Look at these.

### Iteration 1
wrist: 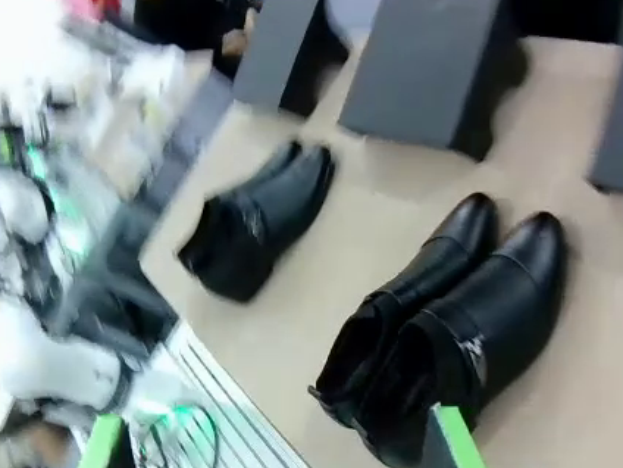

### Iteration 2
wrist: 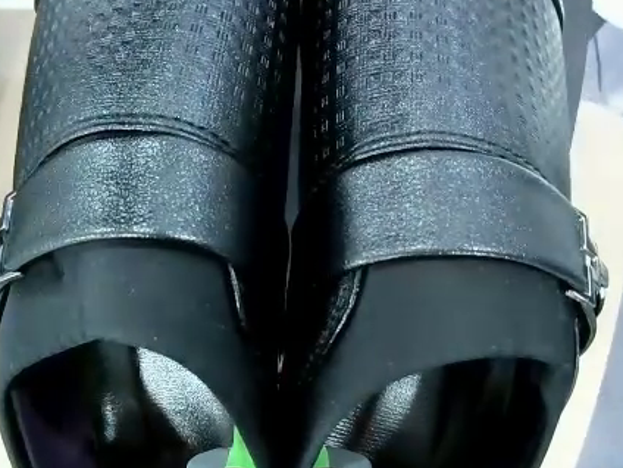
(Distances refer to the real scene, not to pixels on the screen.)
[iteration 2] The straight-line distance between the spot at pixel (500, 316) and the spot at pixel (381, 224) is 3.0 cm.
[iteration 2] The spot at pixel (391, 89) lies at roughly 11.8 cm from the camera.
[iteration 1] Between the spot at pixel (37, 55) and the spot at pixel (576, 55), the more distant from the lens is the spot at pixel (37, 55).
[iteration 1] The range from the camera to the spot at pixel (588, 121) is 52.8 cm.
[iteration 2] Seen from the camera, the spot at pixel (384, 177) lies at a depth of 11.1 cm.
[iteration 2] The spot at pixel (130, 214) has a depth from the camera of 10.2 cm.
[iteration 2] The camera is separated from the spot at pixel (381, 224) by 10.7 cm.
